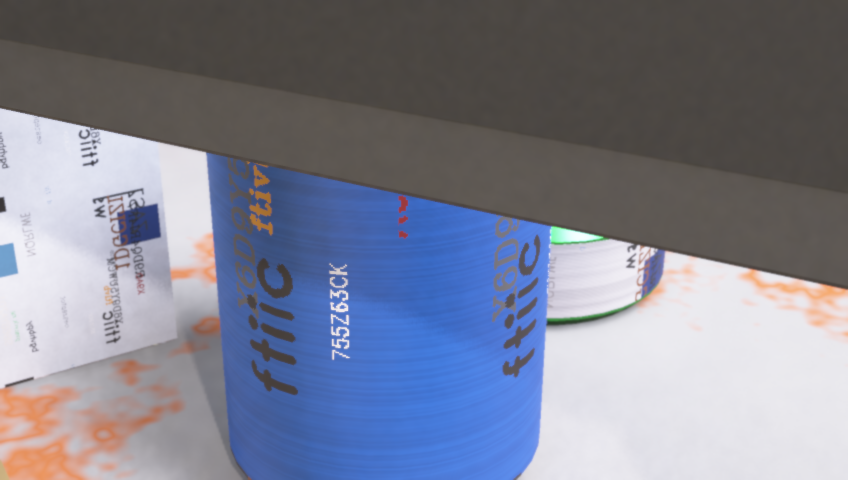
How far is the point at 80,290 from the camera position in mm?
334

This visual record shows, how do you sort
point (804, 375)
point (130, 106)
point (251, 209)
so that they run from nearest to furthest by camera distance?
point (130, 106) < point (251, 209) < point (804, 375)

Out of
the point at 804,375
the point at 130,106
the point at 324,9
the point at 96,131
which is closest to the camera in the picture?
the point at 324,9

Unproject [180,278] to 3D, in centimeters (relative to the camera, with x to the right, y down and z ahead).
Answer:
(-8.2, 1.3, 39.4)

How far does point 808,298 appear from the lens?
0.384 metres

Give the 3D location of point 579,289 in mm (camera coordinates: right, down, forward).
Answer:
(47, 15, 358)

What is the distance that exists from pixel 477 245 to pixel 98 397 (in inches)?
5.44

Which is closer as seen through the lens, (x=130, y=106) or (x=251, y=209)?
(x=130, y=106)

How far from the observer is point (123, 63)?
164 mm

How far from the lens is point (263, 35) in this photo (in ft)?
0.493

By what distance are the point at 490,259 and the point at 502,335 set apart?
2.1cm

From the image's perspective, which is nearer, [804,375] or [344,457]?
[344,457]

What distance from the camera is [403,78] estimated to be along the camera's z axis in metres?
0.143

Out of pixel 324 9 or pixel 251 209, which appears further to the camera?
pixel 251 209

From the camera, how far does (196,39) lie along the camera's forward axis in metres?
0.156

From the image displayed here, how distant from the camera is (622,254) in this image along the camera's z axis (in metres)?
0.359

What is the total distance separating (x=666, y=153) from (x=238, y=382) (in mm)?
168

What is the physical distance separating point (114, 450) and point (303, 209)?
10.7cm

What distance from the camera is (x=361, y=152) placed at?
0.151m

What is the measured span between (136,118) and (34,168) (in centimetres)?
15.9

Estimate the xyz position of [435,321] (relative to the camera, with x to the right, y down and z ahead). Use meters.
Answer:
(0.002, 0.017, 0.251)

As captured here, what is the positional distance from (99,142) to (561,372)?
0.478ft

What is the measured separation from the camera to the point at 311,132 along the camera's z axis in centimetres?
15.3
